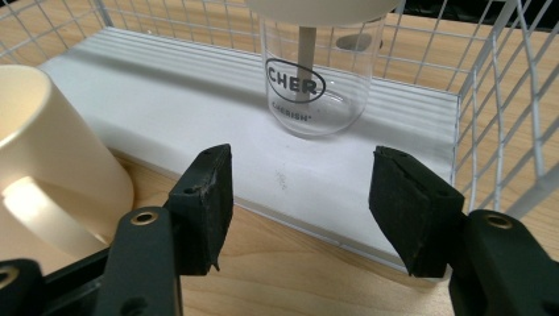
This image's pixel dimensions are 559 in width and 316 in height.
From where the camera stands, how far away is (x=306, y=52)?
5.78 inches

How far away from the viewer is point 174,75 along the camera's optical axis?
266 millimetres

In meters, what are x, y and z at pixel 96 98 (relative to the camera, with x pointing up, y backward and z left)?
(0.053, -0.252, 0.161)

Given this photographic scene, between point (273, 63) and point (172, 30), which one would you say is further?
point (172, 30)

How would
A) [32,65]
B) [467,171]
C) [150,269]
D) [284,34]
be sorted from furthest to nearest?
[32,65], [467,171], [284,34], [150,269]

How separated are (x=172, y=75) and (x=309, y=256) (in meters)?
0.204

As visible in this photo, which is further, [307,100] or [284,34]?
[307,100]

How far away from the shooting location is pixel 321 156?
0.631 ft

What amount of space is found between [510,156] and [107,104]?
1.048 ft

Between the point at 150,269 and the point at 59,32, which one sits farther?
the point at 59,32

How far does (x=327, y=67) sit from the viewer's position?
154 mm

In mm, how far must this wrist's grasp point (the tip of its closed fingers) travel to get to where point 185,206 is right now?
52

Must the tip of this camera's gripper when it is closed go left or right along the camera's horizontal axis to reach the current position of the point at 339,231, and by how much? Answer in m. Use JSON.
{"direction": "right", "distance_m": 0.024}

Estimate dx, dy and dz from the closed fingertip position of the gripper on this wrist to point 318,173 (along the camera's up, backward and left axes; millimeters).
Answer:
(-3, -71, -16)

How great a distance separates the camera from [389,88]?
235 millimetres

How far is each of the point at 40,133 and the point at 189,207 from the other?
0.094 m

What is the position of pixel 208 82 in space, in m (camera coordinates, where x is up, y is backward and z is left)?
(0.067, -0.255, 0.062)

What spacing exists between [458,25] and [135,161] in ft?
1.209

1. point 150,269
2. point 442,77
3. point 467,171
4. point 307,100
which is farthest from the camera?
point 442,77

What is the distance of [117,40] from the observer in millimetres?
322

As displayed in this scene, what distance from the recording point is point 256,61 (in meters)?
0.274

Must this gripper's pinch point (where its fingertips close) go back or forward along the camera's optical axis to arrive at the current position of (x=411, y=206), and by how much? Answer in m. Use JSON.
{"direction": "back", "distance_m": 0.033}

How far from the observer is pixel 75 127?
143 millimetres

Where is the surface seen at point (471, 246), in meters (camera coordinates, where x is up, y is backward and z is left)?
(-0.020, -0.065, -0.044)

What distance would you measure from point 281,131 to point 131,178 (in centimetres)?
11.6

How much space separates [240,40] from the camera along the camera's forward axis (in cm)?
33.4

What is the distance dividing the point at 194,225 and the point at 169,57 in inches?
10.25
